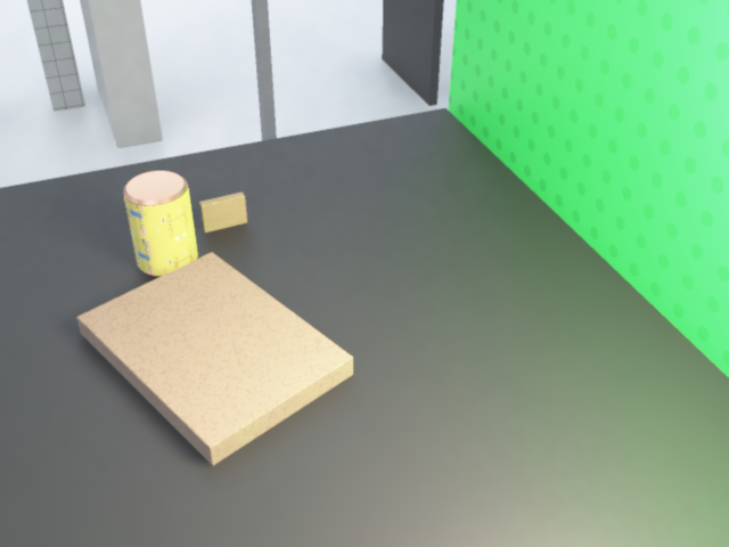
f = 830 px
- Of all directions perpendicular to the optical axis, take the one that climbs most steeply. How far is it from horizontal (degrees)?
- 53 degrees
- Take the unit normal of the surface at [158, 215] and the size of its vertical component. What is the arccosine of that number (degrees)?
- 90 degrees
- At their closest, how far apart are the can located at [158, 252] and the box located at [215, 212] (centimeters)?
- 3.5cm
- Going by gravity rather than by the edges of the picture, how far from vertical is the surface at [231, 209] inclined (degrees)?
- 0 degrees
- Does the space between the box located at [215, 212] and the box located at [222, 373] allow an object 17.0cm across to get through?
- no
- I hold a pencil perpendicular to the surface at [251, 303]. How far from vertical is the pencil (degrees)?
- 0 degrees
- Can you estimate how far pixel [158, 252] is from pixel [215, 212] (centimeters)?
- 11.8cm
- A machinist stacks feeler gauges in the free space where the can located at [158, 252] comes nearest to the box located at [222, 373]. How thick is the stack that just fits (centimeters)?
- 1.5cm
